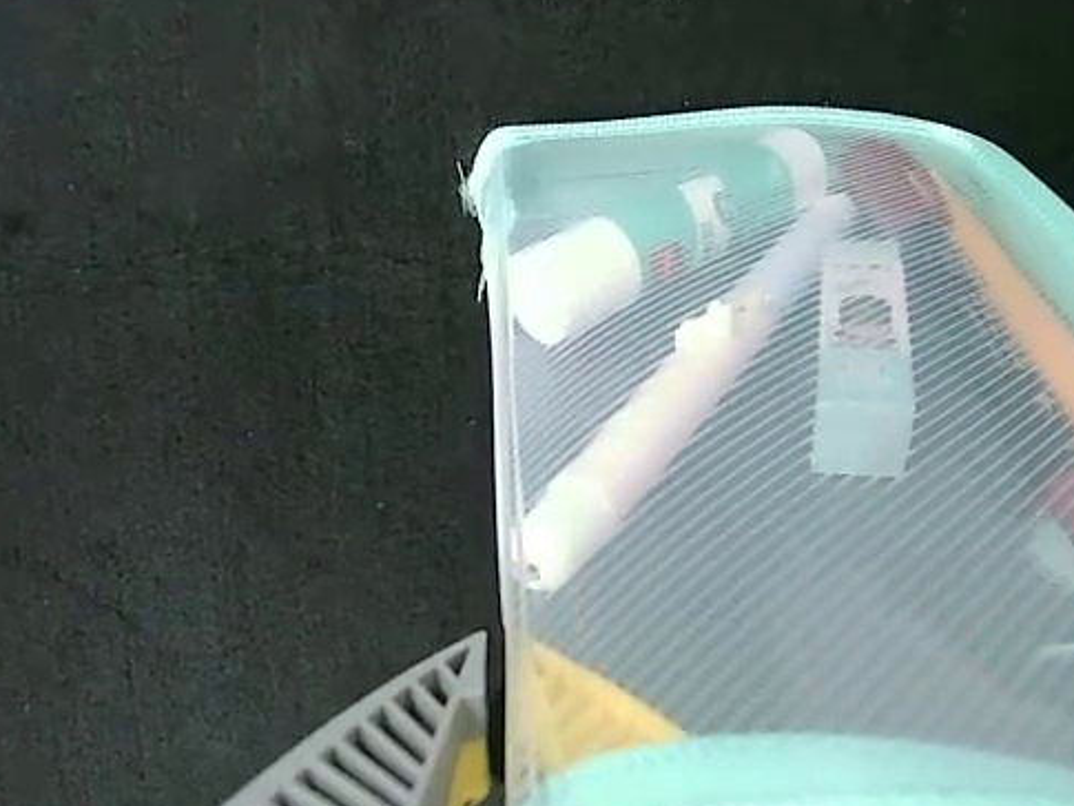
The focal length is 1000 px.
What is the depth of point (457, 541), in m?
0.273
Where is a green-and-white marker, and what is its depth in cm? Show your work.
Position in the image: (592, 269)
Endpoints: (514, 309), (823, 155)
Apparent span = √((823 - 514)² + (309 - 155)²) = 345 px
Actual span ≈ 8.3 cm
Depth = focal length · actual span / apparent span = 1000 · 8.3 / 345 = 24.1 cm
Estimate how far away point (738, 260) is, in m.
0.239
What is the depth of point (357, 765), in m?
0.105
